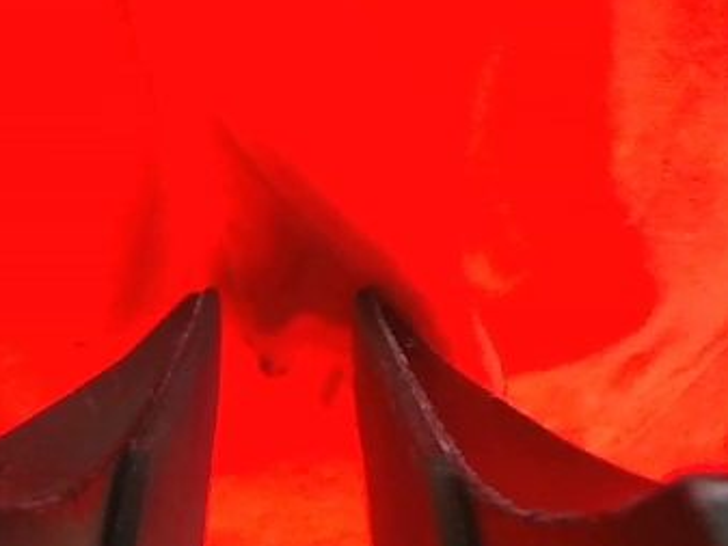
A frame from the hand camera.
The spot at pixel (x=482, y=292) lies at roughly 0.17 m from the camera.
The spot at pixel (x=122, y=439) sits 0.08 m from the camera.
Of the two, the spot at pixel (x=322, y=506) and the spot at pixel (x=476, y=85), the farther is the spot at pixel (x=322, y=506).
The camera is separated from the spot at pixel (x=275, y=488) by 0.19 m.
